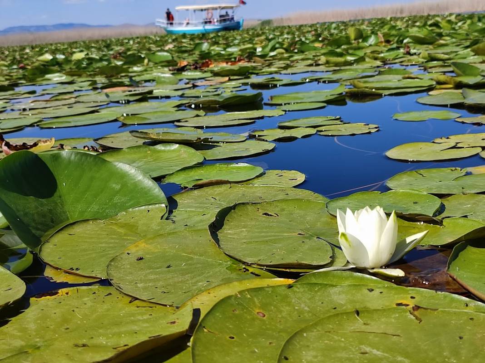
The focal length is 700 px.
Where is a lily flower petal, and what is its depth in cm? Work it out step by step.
Pixel: (388, 240)
Edges: (383, 265), (394, 211)
Apparent size = √((394 − 383)² + (265 − 211)²) = 55 px
Physical size ≈ 5.6 cm
Distance = focal length × physical size / apparent size = 700 × 5.6 / 55 = 71.3 cm
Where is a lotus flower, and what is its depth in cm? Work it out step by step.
Pixel: (372, 240)
Edges: (339, 229), (408, 251)
Apparent size = √((408 − 339)² + (251 − 229)²) = 72 px
Physical size ≈ 7.4 cm
Distance = focal length × physical size / apparent size = 700 × 7.4 / 72 = 71.9 cm
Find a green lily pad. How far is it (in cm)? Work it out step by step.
Pixel: (175, 267)
Edges: (107, 271), (270, 274)
Apparent size = √((270 − 107)² + (274 − 271)²) = 163 px
Physical size ≈ 17.5 cm
Distance = focal length × physical size / apparent size = 700 × 17.5 / 163 = 75.2 cm
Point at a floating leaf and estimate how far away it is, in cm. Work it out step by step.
Pixel: (388, 201)
Edges: (327, 201), (440, 203)
Apparent size = √((440 − 327)² + (203 − 201)²) = 113 px
Physical size ≈ 14.0 cm
Distance = focal length × physical size / apparent size = 700 × 14.0 / 113 = 86.7 cm
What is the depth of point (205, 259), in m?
0.771
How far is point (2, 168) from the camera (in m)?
0.858
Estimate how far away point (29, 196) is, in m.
0.878
